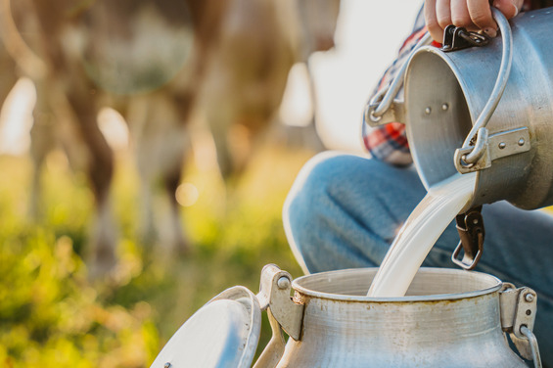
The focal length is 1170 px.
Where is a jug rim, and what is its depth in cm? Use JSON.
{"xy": [366, 275], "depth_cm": 95.3}
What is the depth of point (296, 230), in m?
1.089
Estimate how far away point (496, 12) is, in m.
0.877
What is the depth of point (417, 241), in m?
0.888
